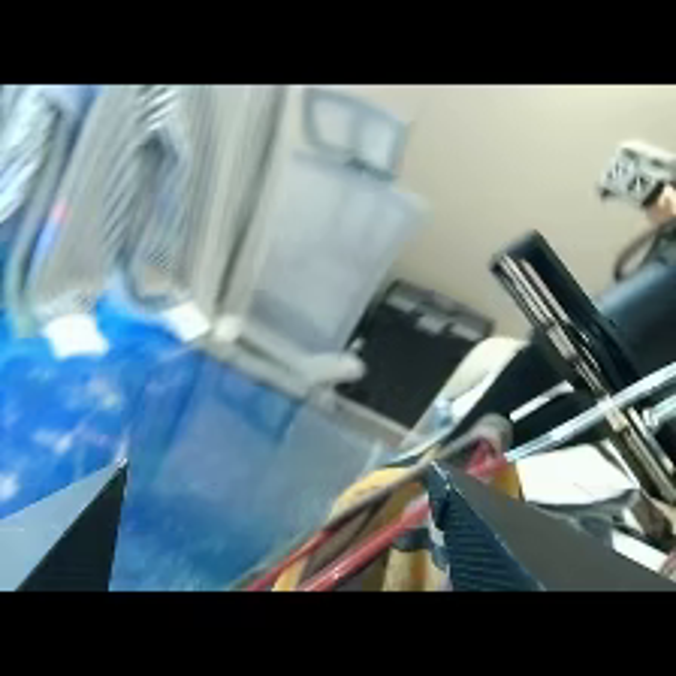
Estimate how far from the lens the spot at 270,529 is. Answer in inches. 32.2
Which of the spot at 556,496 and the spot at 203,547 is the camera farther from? spot at 556,496
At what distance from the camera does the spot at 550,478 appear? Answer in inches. 47.0
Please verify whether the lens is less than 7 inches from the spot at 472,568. Yes
